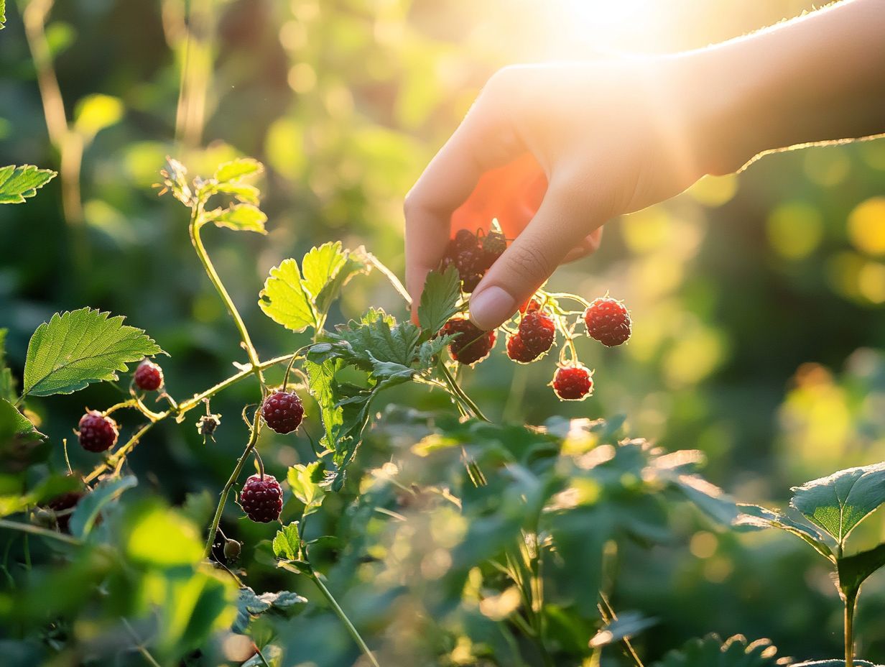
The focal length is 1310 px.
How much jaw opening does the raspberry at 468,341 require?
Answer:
2.1 centimeters
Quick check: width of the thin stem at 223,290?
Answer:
0.3 centimeters
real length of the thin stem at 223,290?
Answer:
7.0 centimeters
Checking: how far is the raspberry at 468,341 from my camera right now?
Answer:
50.1 centimeters
